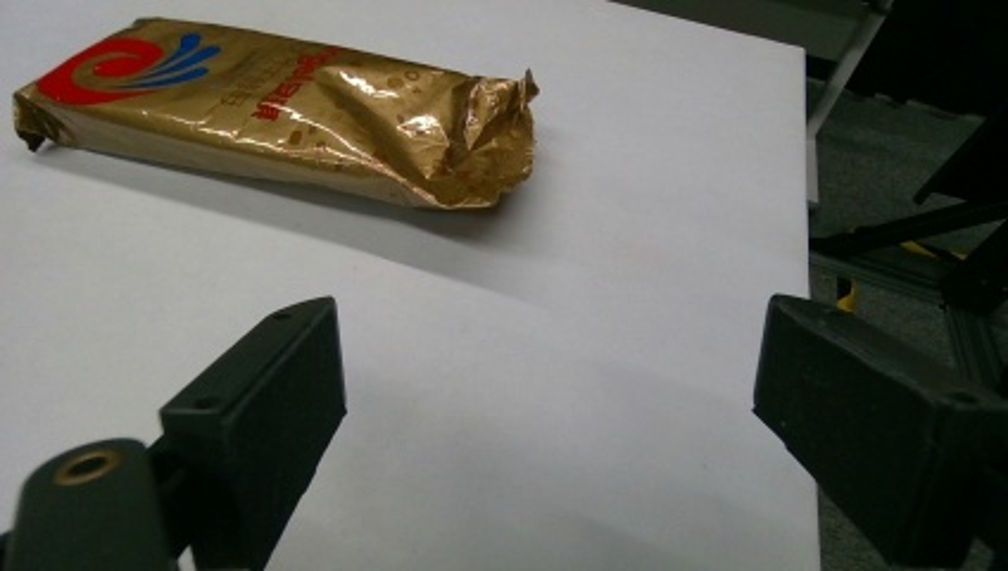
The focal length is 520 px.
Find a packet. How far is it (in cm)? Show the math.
Position in the image: (286, 108)
Opposite edges: (44, 75), (534, 148)
Size in pixels = √((534 - 44)² + (148 - 75)²) = 495 px
Physical size ≈ 17.8 cm
Distance = focal length · physical size / size in pixels = 520 · 17.8 / 495 = 18.7 cm
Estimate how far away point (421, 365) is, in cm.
15.3
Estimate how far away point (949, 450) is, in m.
0.062
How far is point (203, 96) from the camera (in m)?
0.182
